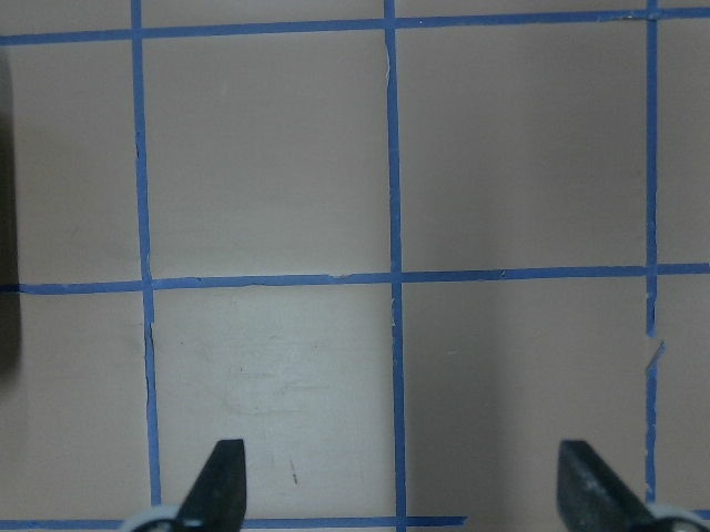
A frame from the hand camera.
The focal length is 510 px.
Give me the depth of the spot at column 135, row 254. [cm]
Approximately 49.1 cm.
Quick one: depth of the spot at column 6, row 272? [cm]
Approximately 49.4 cm.
I need the actual distance from the spot at column 638, row 264 to the spot at column 6, row 272, not the on-screen one. [cm]
Approximately 60.6 cm.
The spot at column 638, row 264 — depth? [cm]
Approximately 48.4 cm.
Give the 3D distance separating the spot at column 446, row 201 and the spot at column 145, row 330. [cm]
Approximately 31.4 cm.
Estimate the distance from the camera to the spot at column 446, row 201. [cm]
Approximately 48.4 cm.
What depth does the camera see the spot at column 342, row 77 at? [cm]
Approximately 48.1 cm.
In this picture, how far from the camera is the spot at column 145, row 330? [cm]
Approximately 49.5 cm.
